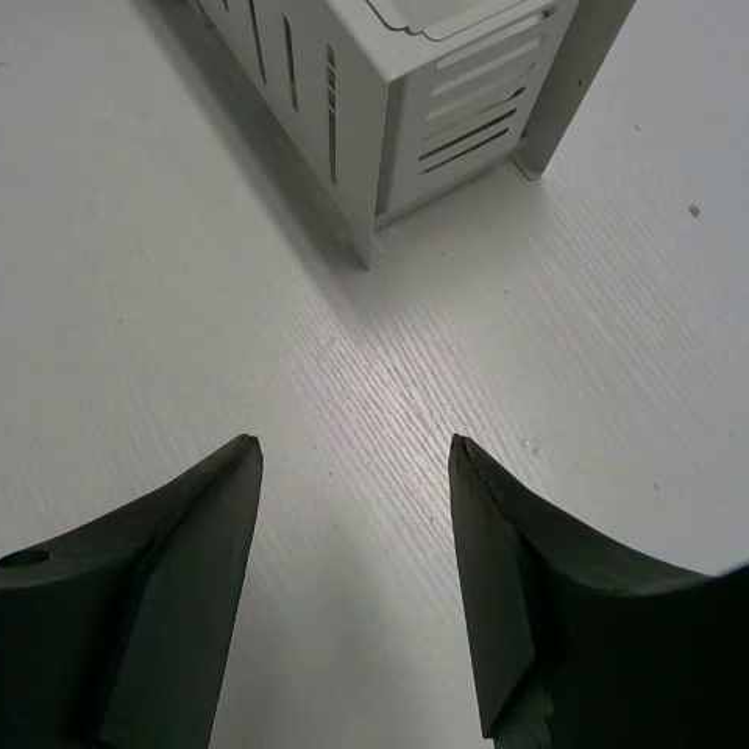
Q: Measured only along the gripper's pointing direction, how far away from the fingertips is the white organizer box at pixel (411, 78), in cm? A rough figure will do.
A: 11
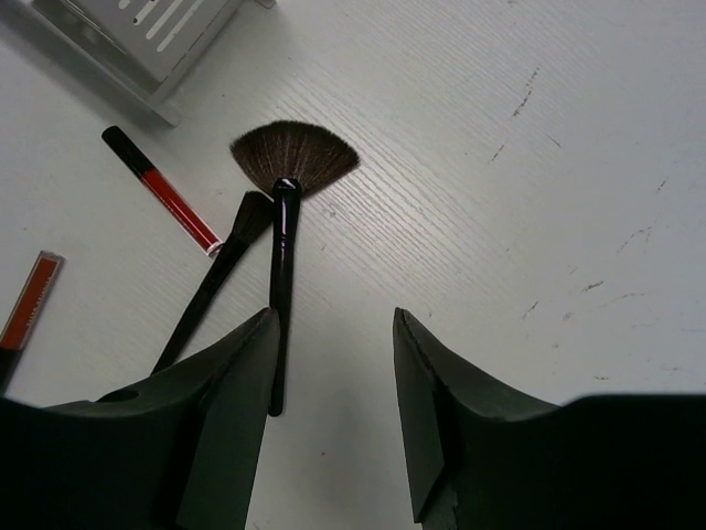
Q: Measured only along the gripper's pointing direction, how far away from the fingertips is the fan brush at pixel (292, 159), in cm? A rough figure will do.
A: 15
